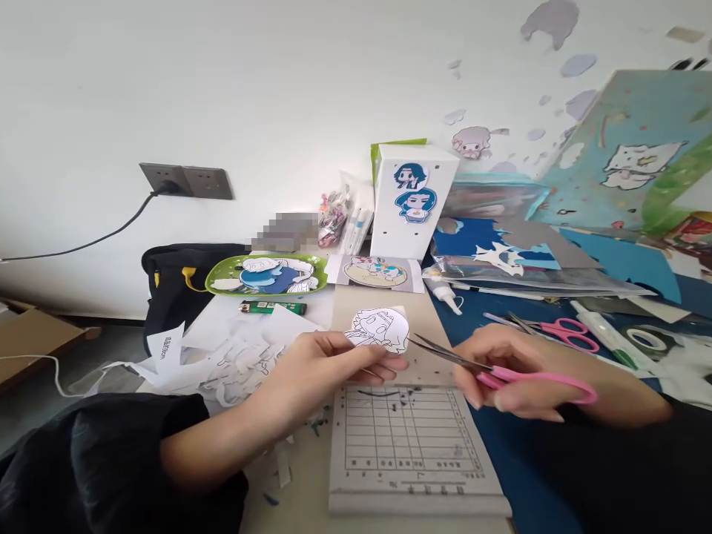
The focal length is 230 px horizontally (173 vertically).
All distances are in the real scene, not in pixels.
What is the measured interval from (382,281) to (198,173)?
1.619 feet

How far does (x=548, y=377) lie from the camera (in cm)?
14.4

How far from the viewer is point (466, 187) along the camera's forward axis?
16.91 inches

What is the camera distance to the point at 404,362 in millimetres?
194

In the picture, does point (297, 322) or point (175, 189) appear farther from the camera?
point (175, 189)

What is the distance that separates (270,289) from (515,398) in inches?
11.48

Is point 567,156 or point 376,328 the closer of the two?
point 376,328

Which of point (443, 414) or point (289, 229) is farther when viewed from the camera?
point (289, 229)

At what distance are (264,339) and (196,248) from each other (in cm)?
44.8

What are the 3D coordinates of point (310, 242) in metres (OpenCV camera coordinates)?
(-0.095, -0.069, 0.486)

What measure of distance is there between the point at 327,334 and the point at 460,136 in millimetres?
502

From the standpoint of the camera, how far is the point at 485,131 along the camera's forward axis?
16.59 inches

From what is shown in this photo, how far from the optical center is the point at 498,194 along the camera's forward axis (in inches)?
17.32

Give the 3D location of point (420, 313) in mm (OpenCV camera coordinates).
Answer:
(82, 79, 305)

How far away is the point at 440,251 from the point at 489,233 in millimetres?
107

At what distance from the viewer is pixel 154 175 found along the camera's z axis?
19.03 inches

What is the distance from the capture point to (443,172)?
0.967 ft

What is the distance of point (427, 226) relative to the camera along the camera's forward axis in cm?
36.0

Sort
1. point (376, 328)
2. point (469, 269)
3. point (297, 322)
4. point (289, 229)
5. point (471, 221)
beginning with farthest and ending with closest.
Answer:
point (289, 229) → point (471, 221) → point (469, 269) → point (297, 322) → point (376, 328)

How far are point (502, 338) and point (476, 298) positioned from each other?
202mm

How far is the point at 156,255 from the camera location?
22.41 inches

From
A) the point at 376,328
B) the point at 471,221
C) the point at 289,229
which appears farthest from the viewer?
the point at 289,229

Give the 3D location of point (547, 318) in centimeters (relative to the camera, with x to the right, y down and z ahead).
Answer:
(26.5, 9.5, 33.8)
